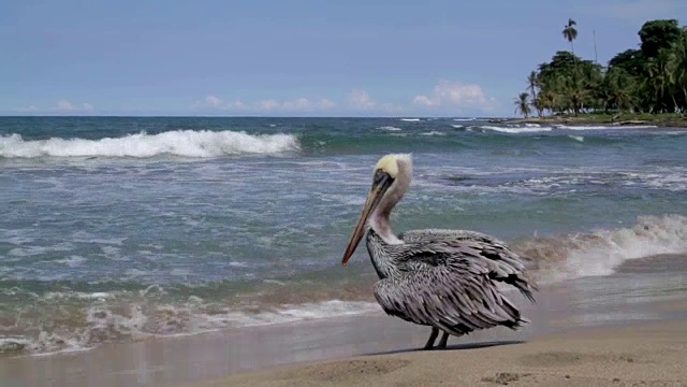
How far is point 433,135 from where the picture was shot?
5225 centimetres

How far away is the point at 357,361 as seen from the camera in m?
4.79

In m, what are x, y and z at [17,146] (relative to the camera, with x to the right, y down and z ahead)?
(-11.75, -1.68, 31.42)

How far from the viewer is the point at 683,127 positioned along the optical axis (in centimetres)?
7012

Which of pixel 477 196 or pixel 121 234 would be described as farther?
pixel 477 196

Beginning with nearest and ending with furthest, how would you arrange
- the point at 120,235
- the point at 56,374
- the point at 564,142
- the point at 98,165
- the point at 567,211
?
1. the point at 56,374
2. the point at 120,235
3. the point at 567,211
4. the point at 98,165
5. the point at 564,142

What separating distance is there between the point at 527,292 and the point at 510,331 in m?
1.14

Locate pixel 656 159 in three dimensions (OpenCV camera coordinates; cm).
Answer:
(1050, -113, 2923)

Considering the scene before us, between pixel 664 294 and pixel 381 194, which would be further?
pixel 664 294

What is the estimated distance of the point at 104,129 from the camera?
57.5m

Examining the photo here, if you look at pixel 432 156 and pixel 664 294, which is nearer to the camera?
pixel 664 294

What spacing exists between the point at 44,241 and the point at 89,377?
476 centimetres

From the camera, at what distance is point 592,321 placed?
262 inches

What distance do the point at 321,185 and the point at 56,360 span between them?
456 inches

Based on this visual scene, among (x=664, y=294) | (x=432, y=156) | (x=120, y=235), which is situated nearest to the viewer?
(x=664, y=294)

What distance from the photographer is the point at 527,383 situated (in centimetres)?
405

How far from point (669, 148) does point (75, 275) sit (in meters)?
33.1

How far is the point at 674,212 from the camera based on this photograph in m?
13.9

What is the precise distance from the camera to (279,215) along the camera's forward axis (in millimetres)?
12234

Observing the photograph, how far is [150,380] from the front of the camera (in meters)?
5.36

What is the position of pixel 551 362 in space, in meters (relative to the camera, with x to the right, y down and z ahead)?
(1.09, 0.89, 4.59)

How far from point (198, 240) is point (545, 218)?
17.7 ft

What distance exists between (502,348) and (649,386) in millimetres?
1395
